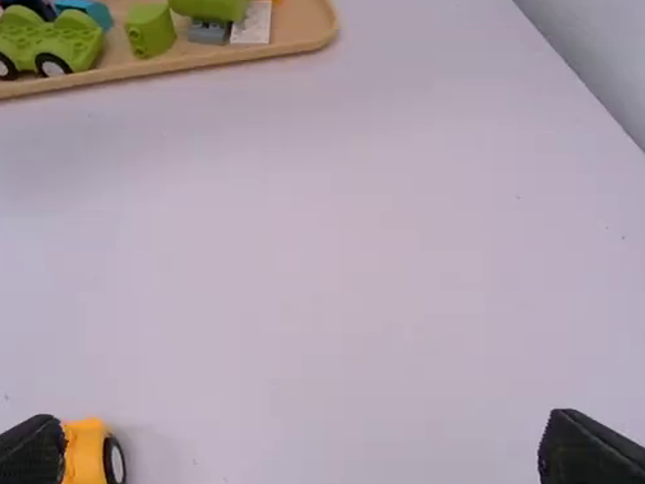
what depth is the green car at <40, 41> at
Give it in cm. Just the number. 39.0
what depth is point <348, 46> at
Give it in cm. Just the number. 44.3
what depth is point <608, 81> at
Give it in cm. Just the number. 42.7
what depth is point <121, 470> at
Give it in cm. Just the number. 23.0
what depth is point <245, 342> at
Give it in cm. Just the number. 27.8
what depth is point <137, 180> at
Give it in cm. Just the number. 34.7
Need the farther of point <333, 32> and point <436, 194> from the camera. point <333, 32>
